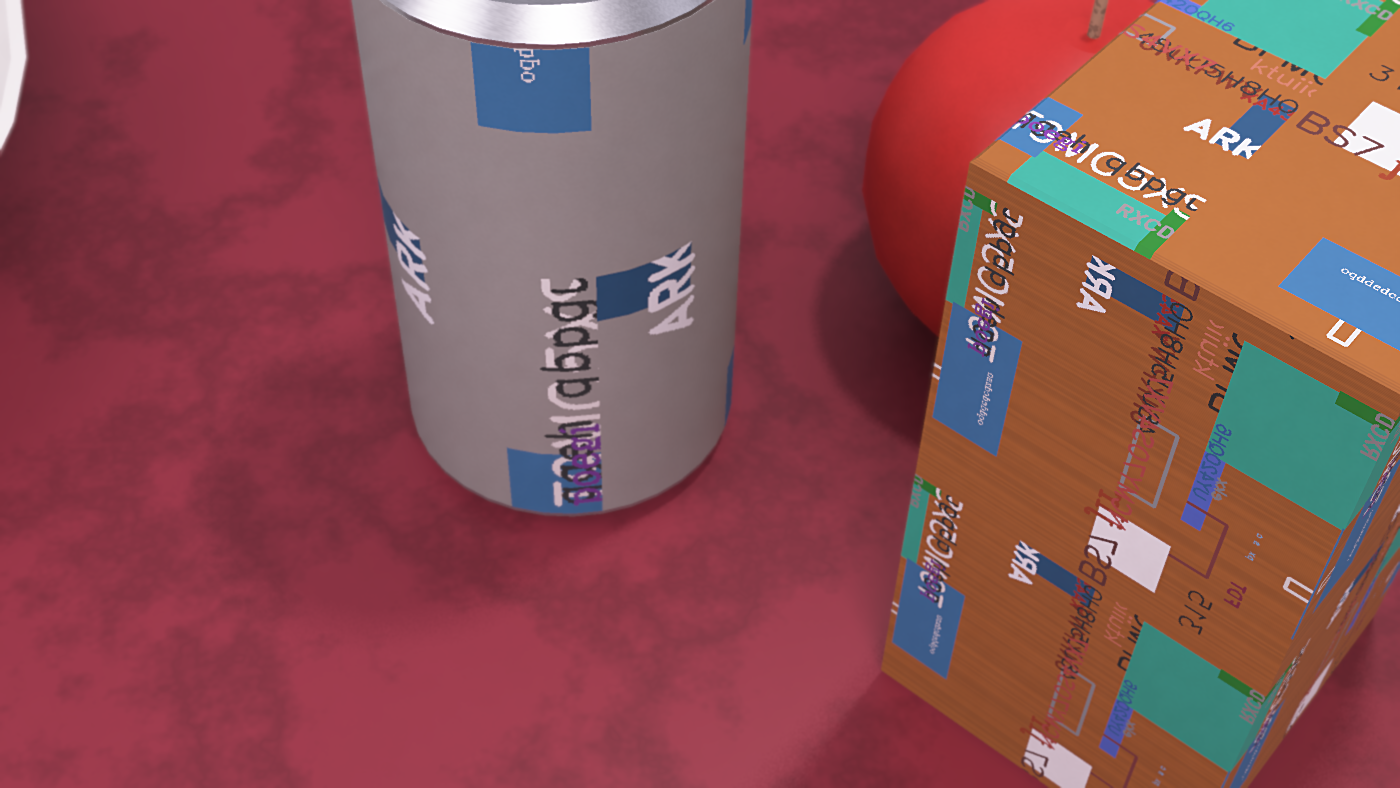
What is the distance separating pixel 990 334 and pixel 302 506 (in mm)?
159

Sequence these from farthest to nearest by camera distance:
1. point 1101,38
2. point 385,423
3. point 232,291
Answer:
point 232,291, point 385,423, point 1101,38

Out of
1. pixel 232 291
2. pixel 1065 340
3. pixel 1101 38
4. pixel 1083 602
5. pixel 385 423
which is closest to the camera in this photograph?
pixel 1065 340

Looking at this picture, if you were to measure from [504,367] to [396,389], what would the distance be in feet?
0.209

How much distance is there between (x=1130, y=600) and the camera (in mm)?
275

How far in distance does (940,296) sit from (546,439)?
83 millimetres

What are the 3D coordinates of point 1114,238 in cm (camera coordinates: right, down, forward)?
(5.3, -2.0, 23.5)

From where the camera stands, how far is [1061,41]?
344 mm

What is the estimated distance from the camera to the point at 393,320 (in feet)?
1.294

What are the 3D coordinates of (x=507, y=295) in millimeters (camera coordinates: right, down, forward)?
(-33, -17, 310)

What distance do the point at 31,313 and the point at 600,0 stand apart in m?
0.183

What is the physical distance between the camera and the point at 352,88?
446 millimetres

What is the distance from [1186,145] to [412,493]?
0.178m

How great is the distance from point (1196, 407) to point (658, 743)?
127 millimetres

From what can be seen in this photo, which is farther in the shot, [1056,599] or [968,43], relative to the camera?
[968,43]

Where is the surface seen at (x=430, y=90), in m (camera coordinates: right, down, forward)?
(-0.042, -0.047, 0.283)

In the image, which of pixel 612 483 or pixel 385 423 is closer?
pixel 612 483

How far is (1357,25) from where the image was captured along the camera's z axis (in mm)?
265

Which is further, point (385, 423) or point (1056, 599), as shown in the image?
point (385, 423)

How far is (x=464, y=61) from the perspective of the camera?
275 mm

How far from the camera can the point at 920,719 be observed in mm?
331

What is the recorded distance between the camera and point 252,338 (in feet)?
1.280

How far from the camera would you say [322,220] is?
41.5 cm
